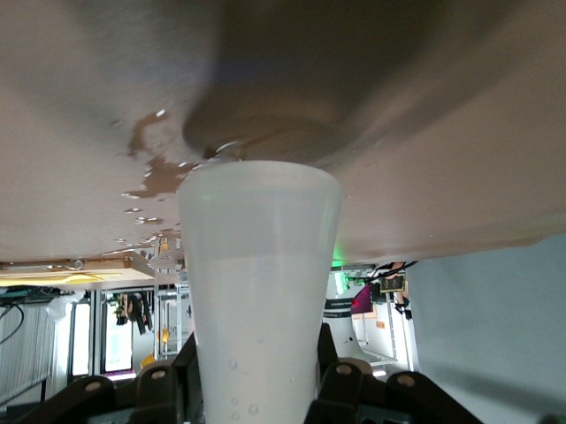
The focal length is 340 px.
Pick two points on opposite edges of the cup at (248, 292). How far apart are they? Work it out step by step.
True size ≈ 5.2 cm
Edges: (191, 292), (325, 292)
Size in the image = 325 − 191 = 134 px
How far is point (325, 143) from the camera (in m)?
0.147
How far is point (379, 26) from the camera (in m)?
0.082
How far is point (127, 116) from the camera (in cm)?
11.4
